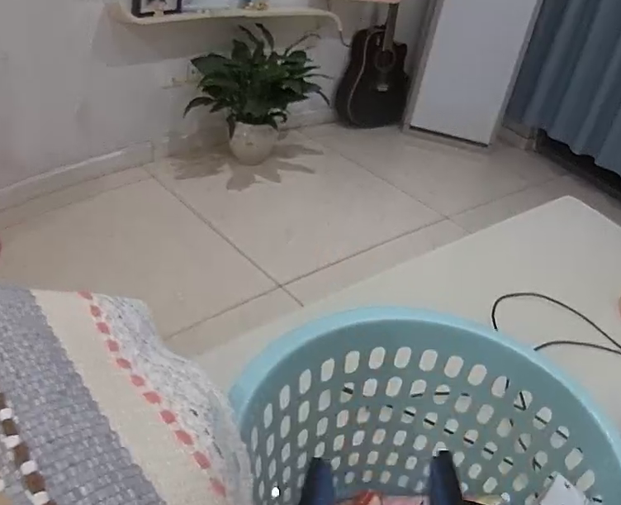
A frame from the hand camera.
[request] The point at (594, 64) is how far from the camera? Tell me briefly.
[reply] Close to 2.16m.
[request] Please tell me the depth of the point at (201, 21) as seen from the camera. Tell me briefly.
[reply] 1.75m from the camera.
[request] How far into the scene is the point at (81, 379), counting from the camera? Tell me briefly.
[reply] It's roughly 0.18m from the lens.
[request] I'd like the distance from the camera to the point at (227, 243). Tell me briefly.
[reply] Somewhere near 1.53m.
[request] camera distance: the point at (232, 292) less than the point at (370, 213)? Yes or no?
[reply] Yes.
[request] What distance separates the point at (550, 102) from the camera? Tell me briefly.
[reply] About 2.43m.
